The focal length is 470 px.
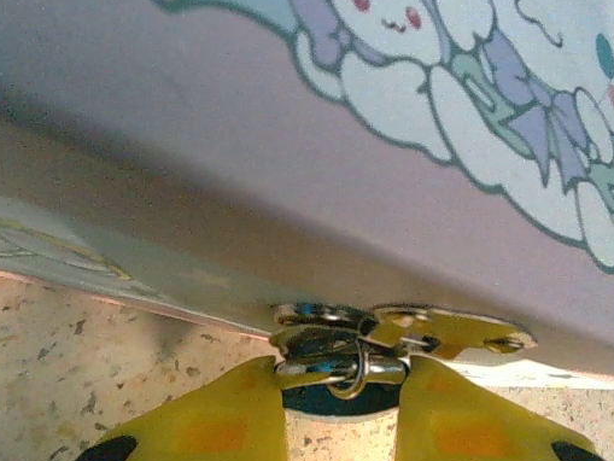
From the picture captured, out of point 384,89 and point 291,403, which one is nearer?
point 384,89

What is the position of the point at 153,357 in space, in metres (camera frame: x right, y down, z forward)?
(-0.031, 0.026, 0.098)

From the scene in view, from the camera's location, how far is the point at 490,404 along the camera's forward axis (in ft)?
0.232

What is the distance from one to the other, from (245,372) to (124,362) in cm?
2.9

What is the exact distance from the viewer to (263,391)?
0.256 feet

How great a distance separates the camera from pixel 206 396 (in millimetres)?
75

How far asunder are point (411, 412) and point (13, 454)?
68 mm

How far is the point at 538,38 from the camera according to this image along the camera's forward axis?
0.059 meters

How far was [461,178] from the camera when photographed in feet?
0.148

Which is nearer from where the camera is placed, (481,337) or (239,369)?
(481,337)

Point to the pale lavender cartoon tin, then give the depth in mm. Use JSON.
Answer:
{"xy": [313, 145], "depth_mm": 38}

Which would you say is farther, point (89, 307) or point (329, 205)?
point (89, 307)

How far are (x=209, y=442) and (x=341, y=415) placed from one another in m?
0.022

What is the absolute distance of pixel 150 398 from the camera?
0.096 metres

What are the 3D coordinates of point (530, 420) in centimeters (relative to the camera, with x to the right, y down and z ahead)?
(3.2, 2.8, 6.7)

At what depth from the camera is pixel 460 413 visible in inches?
2.72

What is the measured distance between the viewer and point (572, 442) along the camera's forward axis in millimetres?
61

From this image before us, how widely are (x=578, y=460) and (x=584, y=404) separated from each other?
0.142 metres

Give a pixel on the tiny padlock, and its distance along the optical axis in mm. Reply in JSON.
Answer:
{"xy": [338, 375], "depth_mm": 73}

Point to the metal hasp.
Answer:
[432,332]
